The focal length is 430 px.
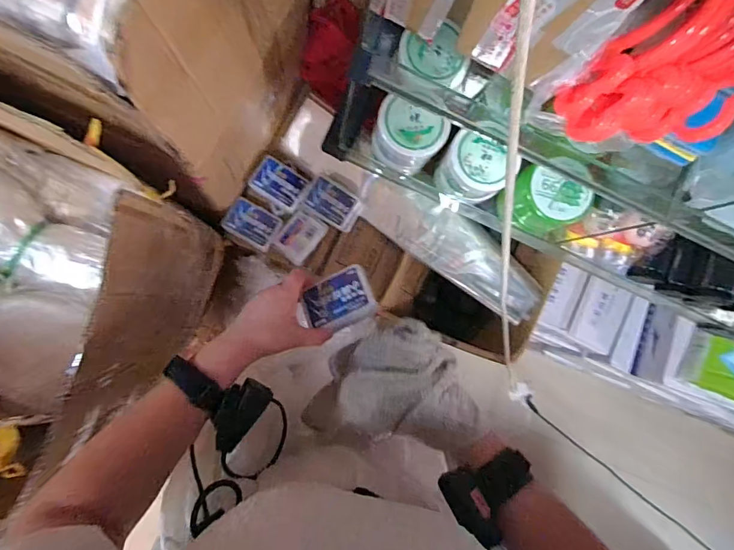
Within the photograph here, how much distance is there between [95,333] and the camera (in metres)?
0.408

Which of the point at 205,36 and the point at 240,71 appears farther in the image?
the point at 240,71

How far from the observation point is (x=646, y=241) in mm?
650

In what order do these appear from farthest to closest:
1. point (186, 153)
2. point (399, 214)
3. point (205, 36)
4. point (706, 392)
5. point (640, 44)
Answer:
point (706, 392) > point (399, 214) > point (186, 153) > point (205, 36) > point (640, 44)

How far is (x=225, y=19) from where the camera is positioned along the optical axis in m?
0.478

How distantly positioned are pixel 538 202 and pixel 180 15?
481 millimetres

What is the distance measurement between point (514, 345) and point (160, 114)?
668mm

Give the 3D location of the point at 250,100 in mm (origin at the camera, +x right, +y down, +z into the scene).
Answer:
(-159, -239, 588)

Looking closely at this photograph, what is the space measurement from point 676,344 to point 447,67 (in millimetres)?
832

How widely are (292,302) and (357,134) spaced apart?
0.297 metres

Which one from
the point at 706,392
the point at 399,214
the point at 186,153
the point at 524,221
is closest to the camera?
the point at 186,153

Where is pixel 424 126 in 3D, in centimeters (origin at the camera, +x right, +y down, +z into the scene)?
(7.7, -19.8, 57.3)

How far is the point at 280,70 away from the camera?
650 millimetres

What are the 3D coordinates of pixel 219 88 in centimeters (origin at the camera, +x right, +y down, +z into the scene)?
(-17.7, -22.3, 51.3)

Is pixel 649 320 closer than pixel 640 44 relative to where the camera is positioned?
No

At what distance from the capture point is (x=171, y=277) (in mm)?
547

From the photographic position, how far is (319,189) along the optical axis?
72.4 cm

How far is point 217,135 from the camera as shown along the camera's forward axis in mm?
555

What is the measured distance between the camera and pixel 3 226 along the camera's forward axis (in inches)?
23.06

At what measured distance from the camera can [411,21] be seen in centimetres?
41.3

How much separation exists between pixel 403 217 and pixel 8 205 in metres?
0.610

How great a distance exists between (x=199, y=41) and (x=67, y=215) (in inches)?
16.28

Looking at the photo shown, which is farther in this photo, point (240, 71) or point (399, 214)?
point (399, 214)
